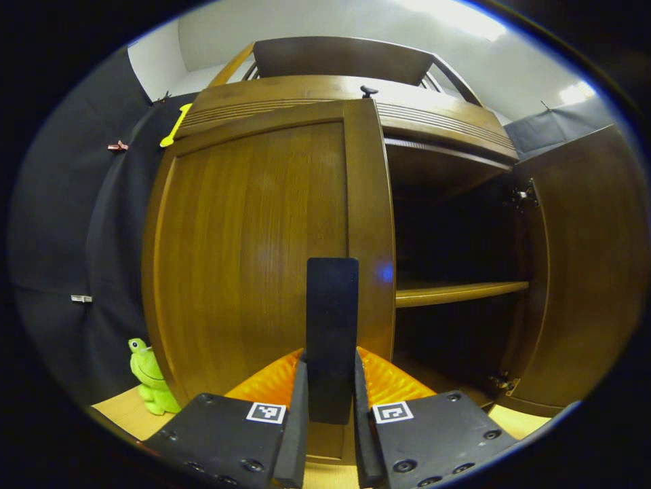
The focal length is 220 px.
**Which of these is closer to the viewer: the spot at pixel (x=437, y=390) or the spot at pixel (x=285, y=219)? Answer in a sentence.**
The closer one is the spot at pixel (x=285, y=219).

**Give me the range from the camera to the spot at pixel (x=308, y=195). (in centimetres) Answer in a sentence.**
Its depth is about 18.6 centimetres.

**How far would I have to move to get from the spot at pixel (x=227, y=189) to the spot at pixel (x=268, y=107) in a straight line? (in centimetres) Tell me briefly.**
Somewhere around 16.3 centimetres.

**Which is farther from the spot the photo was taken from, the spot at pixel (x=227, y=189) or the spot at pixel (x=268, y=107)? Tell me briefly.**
Probably the spot at pixel (x=268, y=107).

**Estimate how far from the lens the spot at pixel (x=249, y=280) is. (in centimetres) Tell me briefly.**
Looks like 18.1 centimetres.

